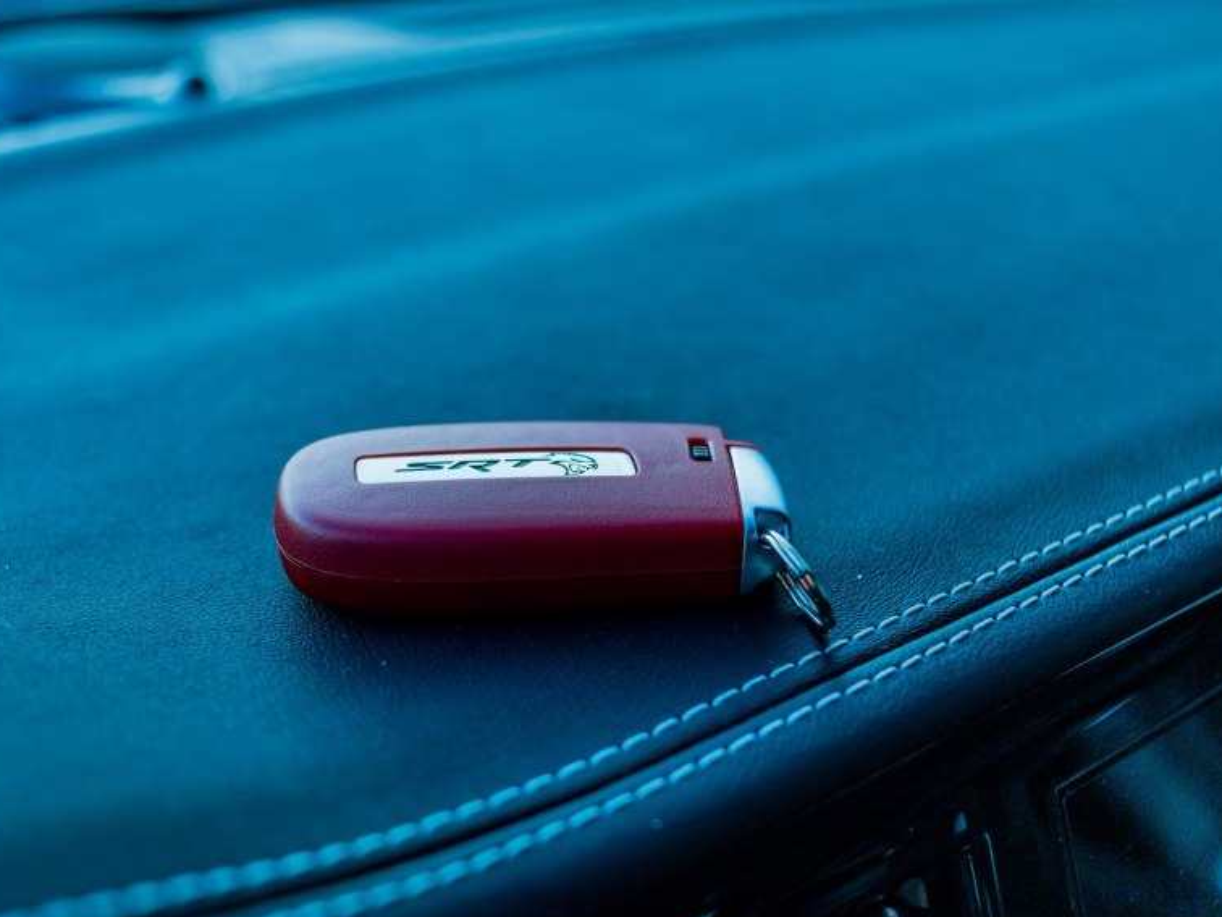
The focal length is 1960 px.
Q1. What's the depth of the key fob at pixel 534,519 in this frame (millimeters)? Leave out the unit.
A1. 291

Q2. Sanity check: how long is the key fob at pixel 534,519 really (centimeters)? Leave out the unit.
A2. 7.7

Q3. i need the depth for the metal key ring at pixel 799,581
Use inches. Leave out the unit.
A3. 11.8

